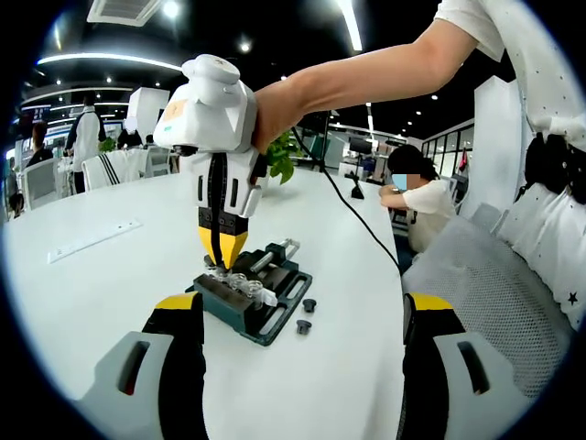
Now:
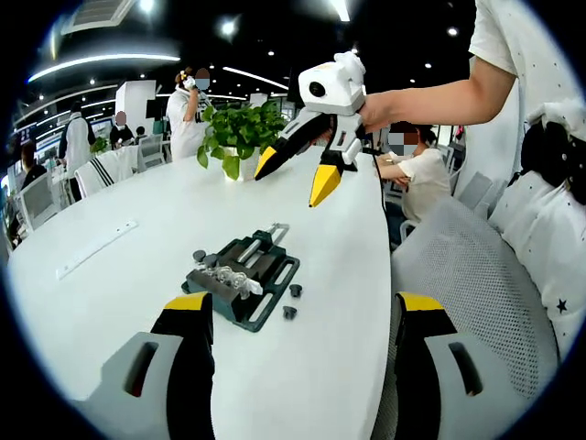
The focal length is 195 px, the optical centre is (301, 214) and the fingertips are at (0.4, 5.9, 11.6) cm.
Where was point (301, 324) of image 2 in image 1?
[314, 340]
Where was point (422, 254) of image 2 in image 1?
[433, 273]
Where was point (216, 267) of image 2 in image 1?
[228, 273]
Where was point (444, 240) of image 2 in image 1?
[454, 257]
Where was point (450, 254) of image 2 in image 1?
[460, 270]
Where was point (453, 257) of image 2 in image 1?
[463, 272]
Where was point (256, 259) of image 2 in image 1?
[268, 273]
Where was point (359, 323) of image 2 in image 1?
[373, 340]
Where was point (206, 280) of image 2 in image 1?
[215, 285]
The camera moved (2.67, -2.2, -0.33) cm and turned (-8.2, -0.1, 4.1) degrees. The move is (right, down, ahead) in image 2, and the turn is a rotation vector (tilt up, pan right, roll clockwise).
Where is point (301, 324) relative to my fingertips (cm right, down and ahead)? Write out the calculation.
Same point in image 1: (314, 340)
Lens distortion: too large to triangulate
Depth by eye: about 22.3 cm
Right of the camera: about 0.0 cm
Down from the camera: about 14.1 cm
Offset = (right, down, depth) - fingertips = (0.0, 14.1, 22.3) - (0.4, 5.9, 11.6) = (-0.4, 8.2, 10.7) cm
Between the fingers? no
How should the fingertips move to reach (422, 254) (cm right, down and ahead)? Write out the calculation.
Same point in image 1: (433, 273)
Lens distortion: too large to triangulate
Depth by eye: about 28.4 cm
Right of the camera: about 20.9 cm
Down from the camera: about 6.8 cm
Offset = (right, down, depth) - fingertips = (20.9, 6.8, 28.4) - (0.4, 5.9, 11.6) = (20.5, 0.9, 16.8) cm
Between the fingers? no
